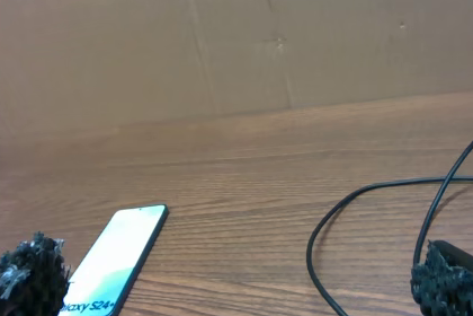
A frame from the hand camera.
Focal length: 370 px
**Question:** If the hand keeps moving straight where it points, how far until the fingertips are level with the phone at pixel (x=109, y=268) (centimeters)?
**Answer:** 21.2 centimeters

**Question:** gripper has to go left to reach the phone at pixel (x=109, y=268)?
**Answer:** yes

